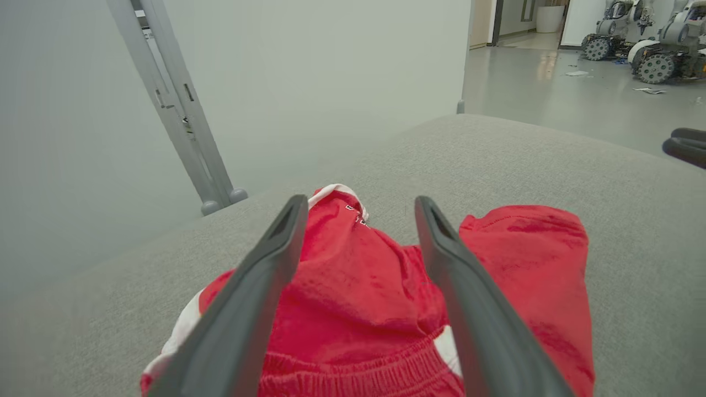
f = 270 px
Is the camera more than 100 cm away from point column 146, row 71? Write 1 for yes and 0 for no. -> 0
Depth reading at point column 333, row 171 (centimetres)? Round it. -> roughly 43 cm
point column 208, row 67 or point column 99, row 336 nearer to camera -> point column 99, row 336
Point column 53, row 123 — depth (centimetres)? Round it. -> roughly 43 cm
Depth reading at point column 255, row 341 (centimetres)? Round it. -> roughly 6 cm
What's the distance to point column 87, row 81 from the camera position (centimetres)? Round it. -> roughly 44 cm
